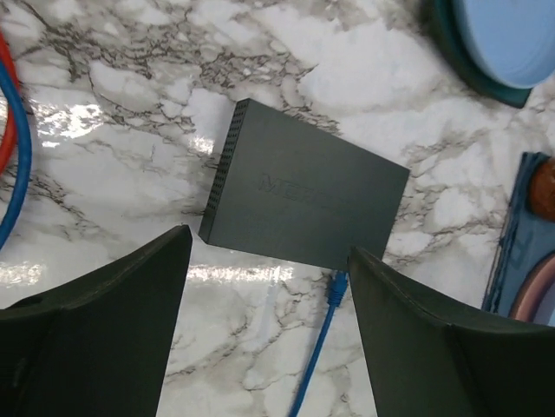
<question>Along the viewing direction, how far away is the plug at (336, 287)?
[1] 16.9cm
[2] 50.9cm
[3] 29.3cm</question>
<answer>[3] 29.3cm</answer>
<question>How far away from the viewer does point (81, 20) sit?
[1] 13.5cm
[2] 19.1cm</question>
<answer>[2] 19.1cm</answer>
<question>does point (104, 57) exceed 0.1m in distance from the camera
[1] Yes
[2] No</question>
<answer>[1] Yes</answer>
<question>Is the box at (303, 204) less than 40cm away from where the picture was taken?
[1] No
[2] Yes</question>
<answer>[2] Yes</answer>
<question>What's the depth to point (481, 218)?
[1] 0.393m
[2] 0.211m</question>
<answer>[1] 0.393m</answer>
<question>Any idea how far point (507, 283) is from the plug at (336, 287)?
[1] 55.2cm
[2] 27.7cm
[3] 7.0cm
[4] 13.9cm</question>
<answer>[2] 27.7cm</answer>
